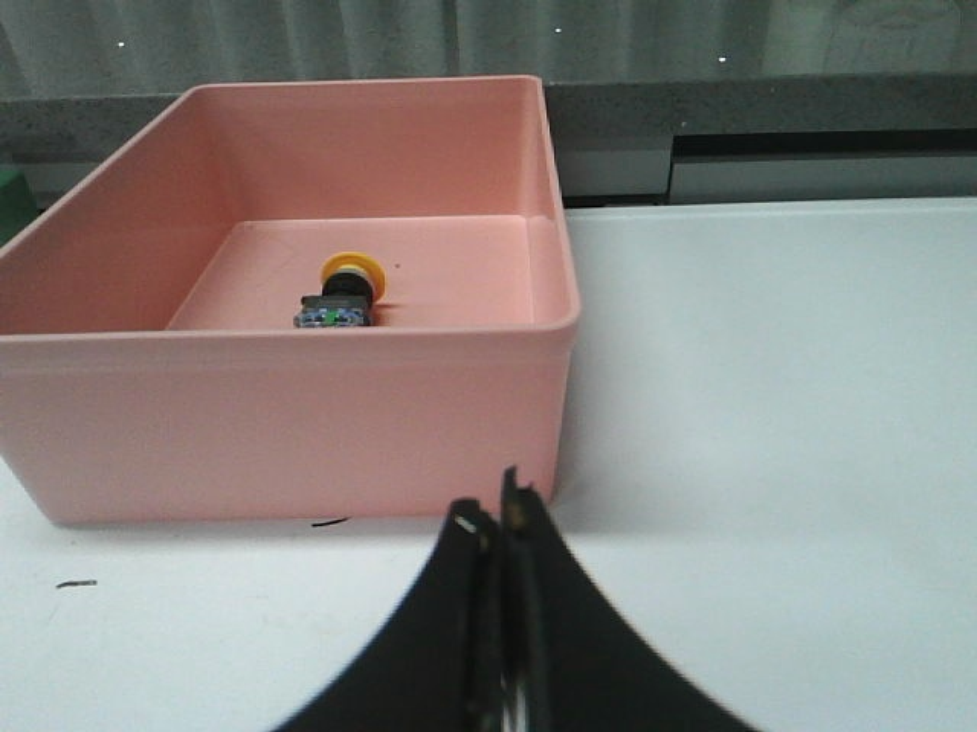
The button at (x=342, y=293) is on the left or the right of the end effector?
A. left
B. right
A
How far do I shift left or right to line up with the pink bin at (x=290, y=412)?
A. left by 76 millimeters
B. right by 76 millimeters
A
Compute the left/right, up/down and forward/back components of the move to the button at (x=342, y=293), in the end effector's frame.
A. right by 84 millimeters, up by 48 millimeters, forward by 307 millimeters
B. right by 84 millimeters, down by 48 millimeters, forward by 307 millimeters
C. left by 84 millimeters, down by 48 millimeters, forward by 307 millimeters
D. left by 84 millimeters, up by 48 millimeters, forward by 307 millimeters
C
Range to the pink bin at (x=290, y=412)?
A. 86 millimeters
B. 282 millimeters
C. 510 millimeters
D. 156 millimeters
B
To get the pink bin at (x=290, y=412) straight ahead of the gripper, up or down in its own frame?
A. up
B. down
B
